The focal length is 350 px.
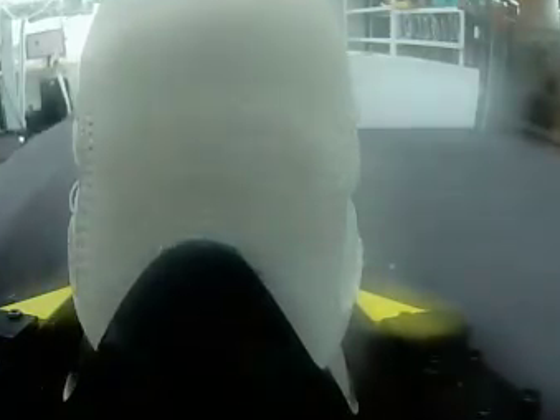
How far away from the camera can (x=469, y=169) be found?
1.045 feet

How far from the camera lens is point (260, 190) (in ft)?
0.239

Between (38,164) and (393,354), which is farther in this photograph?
(38,164)

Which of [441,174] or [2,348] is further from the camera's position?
[441,174]

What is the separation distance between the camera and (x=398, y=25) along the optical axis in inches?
144.17

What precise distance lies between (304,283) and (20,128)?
7.414 feet

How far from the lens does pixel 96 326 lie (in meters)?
0.073

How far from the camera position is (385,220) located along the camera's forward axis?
8.63 inches

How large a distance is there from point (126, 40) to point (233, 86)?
2.6 cm

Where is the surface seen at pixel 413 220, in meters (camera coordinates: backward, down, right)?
(-0.219, 0.009, 0.089)

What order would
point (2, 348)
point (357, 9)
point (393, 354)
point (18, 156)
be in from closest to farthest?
point (2, 348), point (393, 354), point (18, 156), point (357, 9)

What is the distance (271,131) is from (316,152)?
1.1cm

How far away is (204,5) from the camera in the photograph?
6.4 centimetres

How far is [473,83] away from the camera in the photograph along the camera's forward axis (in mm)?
489

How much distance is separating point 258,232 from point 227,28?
0.044m

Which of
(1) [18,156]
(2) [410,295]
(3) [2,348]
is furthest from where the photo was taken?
(1) [18,156]

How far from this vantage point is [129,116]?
65mm

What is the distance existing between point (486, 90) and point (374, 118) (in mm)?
3314

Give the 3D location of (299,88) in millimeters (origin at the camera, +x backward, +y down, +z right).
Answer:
(-72, -26, 5)

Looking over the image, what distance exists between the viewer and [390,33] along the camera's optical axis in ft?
12.676

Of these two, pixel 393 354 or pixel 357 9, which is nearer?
pixel 393 354

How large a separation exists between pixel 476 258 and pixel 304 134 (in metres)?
0.159

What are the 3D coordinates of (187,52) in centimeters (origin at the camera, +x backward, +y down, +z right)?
(-6.5, -3.2, -1.8)
